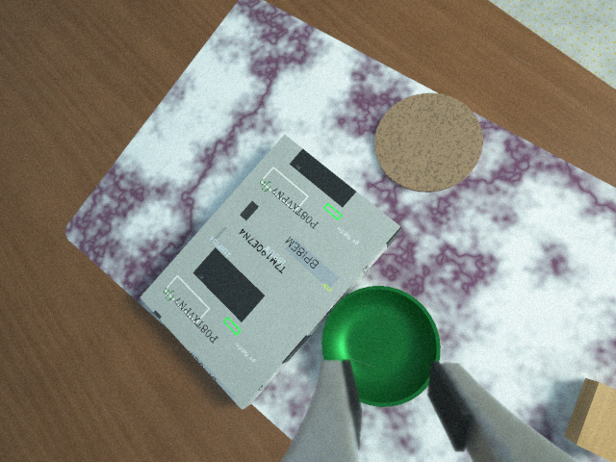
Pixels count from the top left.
**What distance separates the book @ (269, 269) from the camera?
(1) 10.1 cm (2) 15.4 cm (3) 23.5 cm (4) 35.8 cm**
(4)

**Report the point-to-point distance between the coaster @ (428, 142) and the spot at (577, 454).
(1) 26.9 cm (2) 42.7 cm**
(1)

**distance from the spot at (488, 191) to the bowl @ (383, 344)?
(1) 15.9 cm (2) 10.7 cm**
(1)

**what depth is the coaster @ (428, 142) at
(1) 37.0 cm (2) 114.6 cm (3) 65.1 cm**
(1)

**Estimate how far the book @ (269, 269) lies from the block @ (595, 420) in the physical scene.
(1) 37.6 cm (2) 18.7 cm (3) 13.2 cm (4) 26.5 cm**
(4)

